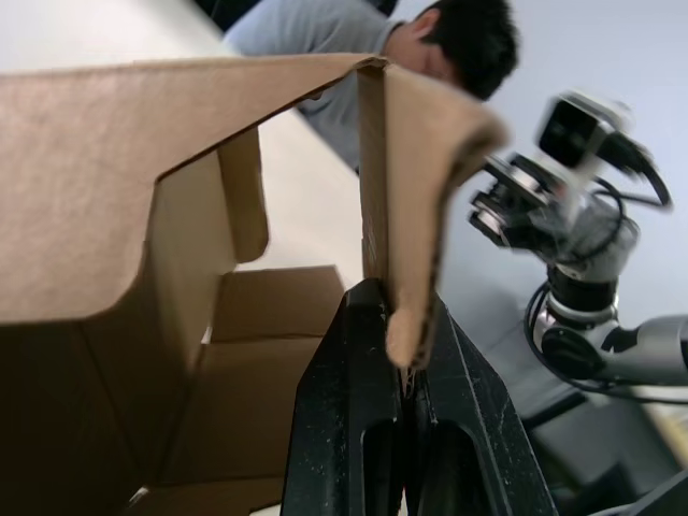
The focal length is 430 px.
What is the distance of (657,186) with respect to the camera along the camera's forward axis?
0.260 meters

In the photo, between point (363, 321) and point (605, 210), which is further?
point (605, 210)

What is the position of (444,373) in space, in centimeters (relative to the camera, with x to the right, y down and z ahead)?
(1.5, 1.8, 6.4)

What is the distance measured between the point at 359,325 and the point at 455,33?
3.130 feet

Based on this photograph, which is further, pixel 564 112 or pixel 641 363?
pixel 641 363

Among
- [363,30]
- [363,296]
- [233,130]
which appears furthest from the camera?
[363,30]

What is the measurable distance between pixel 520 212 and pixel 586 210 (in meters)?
0.087

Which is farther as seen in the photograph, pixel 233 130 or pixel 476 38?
pixel 476 38

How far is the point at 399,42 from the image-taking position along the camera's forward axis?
2.905 ft

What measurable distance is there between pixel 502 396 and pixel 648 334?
0.406 m

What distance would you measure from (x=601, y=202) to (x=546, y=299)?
11.8 centimetres

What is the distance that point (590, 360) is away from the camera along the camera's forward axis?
0.407 meters

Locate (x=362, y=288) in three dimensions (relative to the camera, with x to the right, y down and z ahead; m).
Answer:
(0.004, 0.006, 0.083)

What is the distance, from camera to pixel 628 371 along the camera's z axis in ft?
1.272

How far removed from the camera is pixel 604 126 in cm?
25.2

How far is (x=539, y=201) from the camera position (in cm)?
27.9

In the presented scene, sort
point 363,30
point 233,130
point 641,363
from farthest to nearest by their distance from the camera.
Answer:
point 363,30 → point 641,363 → point 233,130

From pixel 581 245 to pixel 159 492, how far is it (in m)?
0.352

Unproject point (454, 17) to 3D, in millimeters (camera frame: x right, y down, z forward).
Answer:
(229, -491, 868)

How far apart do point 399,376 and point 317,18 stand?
3.037 feet

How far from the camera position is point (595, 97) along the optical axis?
26.4 cm

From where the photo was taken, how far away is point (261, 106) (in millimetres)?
58

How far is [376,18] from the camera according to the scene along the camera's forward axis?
0.863m
